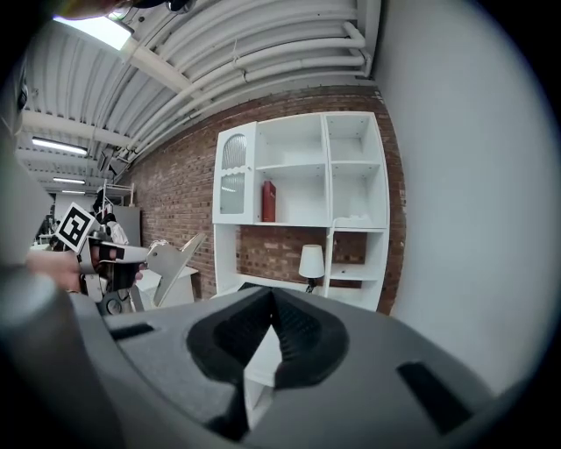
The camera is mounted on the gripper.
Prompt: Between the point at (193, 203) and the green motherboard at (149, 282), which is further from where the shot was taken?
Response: Not in view.

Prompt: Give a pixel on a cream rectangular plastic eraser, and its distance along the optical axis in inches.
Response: No cream rectangular plastic eraser in view.

Prompt: the point at (161, 203) further from lens than the point at (257, 203)
Write 1 for yes and 0 for no.
Response: 1

Prompt: How far does the camera sit from the point at (278, 328), in inches?
Response: Approximately 3.7 inches.

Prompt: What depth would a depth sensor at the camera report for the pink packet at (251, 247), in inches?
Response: Can't see any pink packet.

